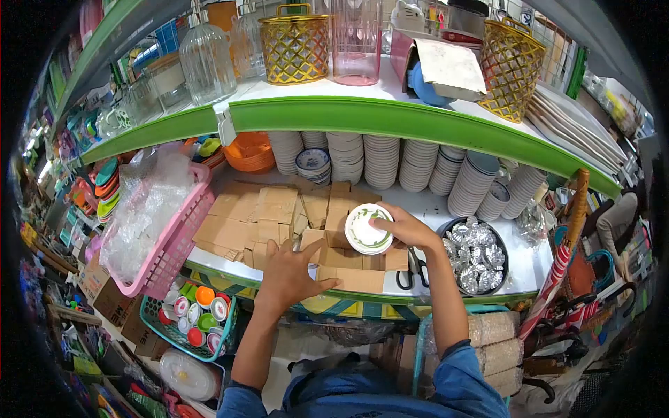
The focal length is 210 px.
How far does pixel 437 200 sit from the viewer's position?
57.5cm

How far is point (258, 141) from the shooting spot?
66.9 cm

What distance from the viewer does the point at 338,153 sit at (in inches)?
20.36

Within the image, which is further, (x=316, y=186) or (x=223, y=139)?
(x=316, y=186)

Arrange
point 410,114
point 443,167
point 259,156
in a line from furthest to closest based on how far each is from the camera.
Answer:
1. point 259,156
2. point 443,167
3. point 410,114

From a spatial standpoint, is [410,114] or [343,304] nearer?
[410,114]

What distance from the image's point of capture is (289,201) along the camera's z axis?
471mm

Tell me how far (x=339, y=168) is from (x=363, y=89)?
318mm

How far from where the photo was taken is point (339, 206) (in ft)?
1.634

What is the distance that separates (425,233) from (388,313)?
0.302 meters

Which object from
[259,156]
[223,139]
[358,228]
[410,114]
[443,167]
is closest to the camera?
[410,114]

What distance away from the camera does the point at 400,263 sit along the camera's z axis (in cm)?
38.2

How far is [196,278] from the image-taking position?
56.9 centimetres

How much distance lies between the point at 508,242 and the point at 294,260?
604 millimetres

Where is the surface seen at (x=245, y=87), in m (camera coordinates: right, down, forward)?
(-0.150, -0.191, 0.277)

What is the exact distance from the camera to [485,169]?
1.329ft

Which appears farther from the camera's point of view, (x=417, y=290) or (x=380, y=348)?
(x=380, y=348)

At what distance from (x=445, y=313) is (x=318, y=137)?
1.825ft

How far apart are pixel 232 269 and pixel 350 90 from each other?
46.5 cm

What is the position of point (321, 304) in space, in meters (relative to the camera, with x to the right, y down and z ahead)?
(-0.050, 0.268, 0.544)

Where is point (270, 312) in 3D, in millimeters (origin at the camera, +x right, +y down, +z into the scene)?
(-100, 154, 273)

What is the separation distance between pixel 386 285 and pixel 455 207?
283mm

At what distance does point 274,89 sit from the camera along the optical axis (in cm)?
25.0
